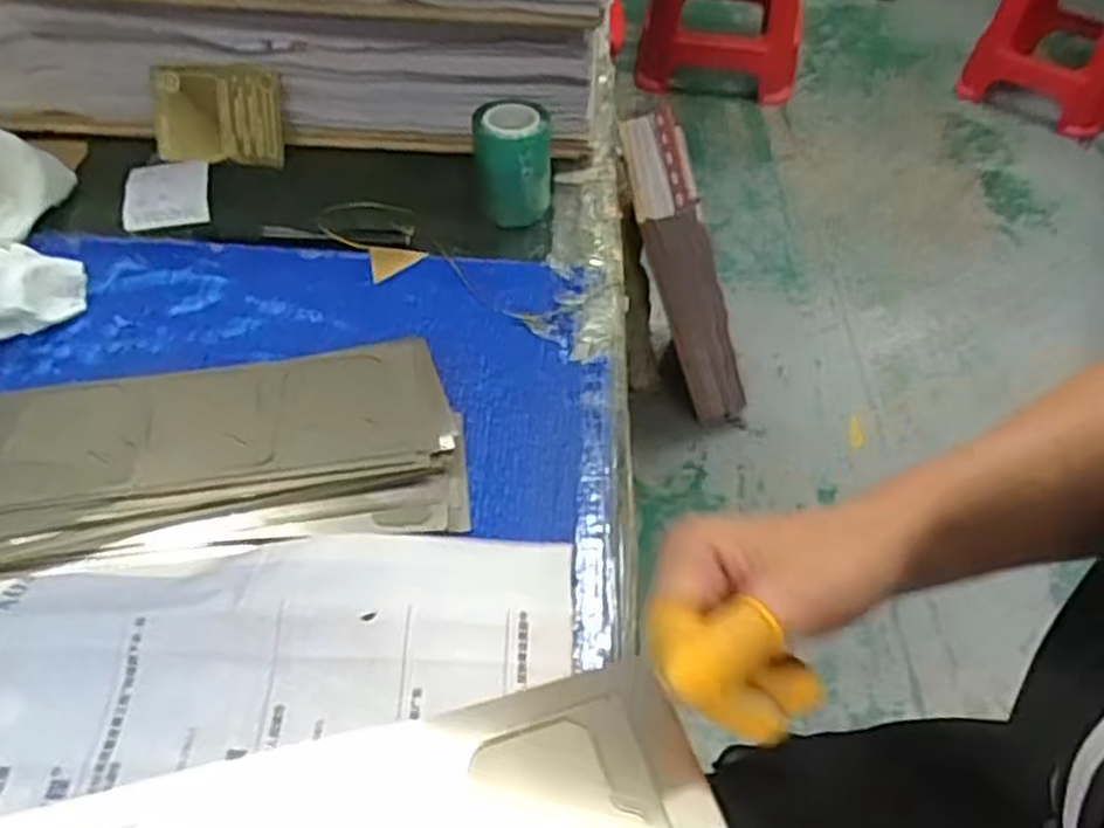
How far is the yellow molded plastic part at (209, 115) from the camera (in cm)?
57.7
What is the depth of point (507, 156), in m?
0.516
